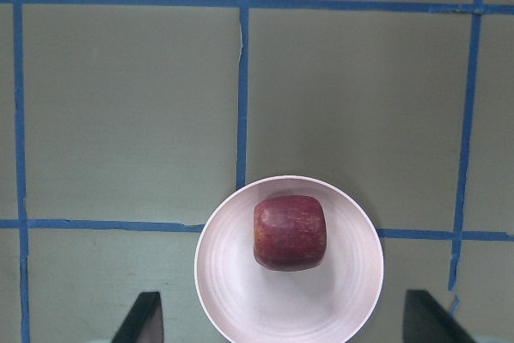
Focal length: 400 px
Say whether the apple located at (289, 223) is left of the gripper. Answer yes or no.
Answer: no
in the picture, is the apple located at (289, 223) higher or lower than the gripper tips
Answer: higher
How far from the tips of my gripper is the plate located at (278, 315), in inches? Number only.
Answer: 11.8
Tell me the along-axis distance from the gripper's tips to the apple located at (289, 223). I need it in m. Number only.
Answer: 0.204
